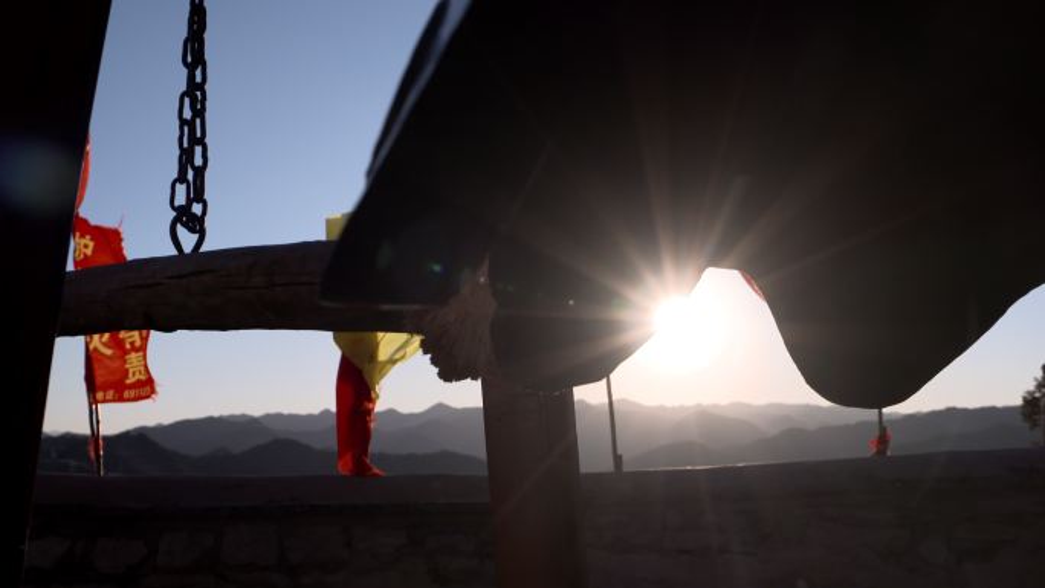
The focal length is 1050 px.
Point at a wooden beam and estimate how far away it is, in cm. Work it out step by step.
Pixel: (214, 294)
Edge pixels: (64, 297), (404, 312)
Apparent size = sqrt((404 - 64)^2 + (312 - 297)^2) = 340 px
Real size: about 61.3 cm
Depth = focal length * real size / apparent size = 1050 * 61.3 / 340 = 189.3 cm
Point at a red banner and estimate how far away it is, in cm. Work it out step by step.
Pixel: (115, 347)
Edge pixels: (86, 219), (126, 400)
Apparent size = sqrt((126 - 86)^2 + (400 - 219)^2) = 185 px
Real size: about 79.9 cm
Depth = focal length * real size / apparent size = 1050 * 79.9 / 185 = 453.5 cm
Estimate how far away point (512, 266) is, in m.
1.288
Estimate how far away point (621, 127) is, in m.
1.237
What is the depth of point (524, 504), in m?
1.664
